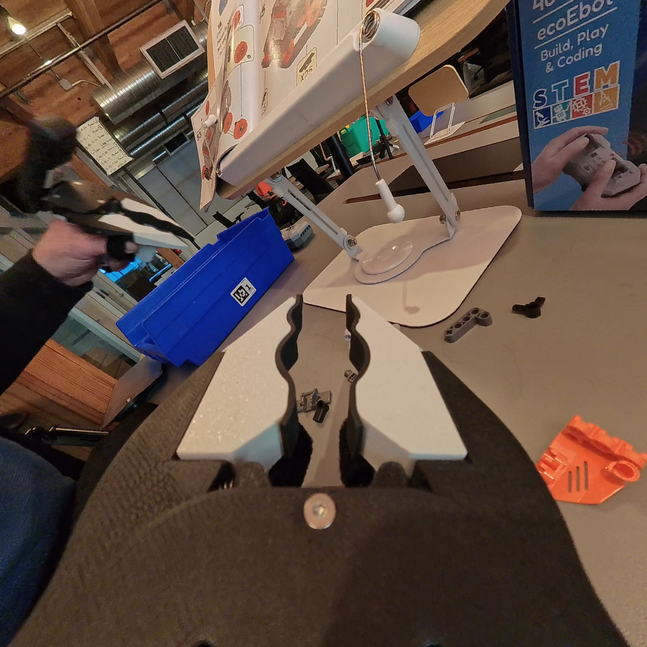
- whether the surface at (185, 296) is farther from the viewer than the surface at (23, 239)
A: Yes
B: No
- B
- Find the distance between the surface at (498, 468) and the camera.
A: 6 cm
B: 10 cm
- A
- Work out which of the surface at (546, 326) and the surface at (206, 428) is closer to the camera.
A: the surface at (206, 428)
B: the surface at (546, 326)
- A
